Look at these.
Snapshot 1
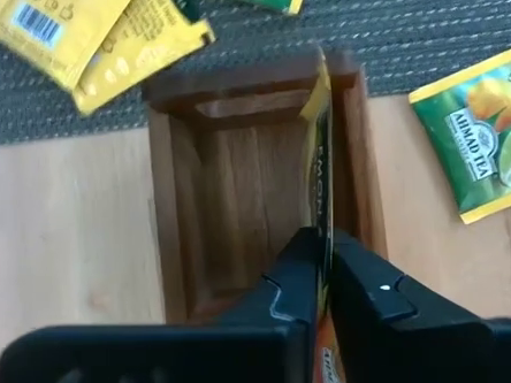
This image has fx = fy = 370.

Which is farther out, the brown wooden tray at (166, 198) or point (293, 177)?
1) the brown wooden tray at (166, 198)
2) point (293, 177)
2) point (293, 177)
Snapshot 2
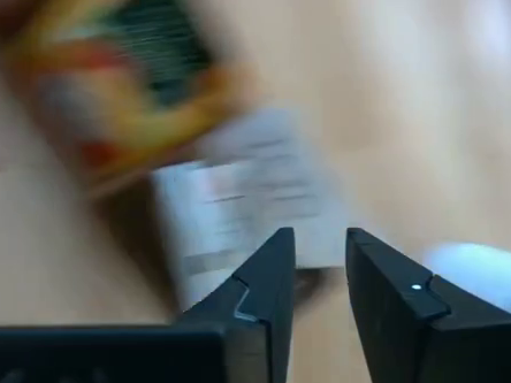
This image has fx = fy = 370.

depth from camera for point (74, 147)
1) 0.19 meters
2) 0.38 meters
1) 0.19 meters
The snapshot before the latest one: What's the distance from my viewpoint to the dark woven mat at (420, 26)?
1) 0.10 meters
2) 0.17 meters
2) 0.17 meters
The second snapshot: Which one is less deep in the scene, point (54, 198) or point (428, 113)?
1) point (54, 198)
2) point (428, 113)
1) point (54, 198)
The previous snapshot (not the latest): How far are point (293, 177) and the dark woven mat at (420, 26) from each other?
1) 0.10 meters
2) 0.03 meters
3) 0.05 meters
1) 0.10 meters
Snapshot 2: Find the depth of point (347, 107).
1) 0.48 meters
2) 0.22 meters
2) 0.22 meters
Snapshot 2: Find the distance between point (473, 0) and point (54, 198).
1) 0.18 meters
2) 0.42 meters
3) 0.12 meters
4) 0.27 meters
4) 0.27 meters
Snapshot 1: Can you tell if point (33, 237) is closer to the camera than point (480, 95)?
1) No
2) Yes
1) No
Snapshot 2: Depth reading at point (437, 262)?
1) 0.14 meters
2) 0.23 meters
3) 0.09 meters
2) 0.23 meters
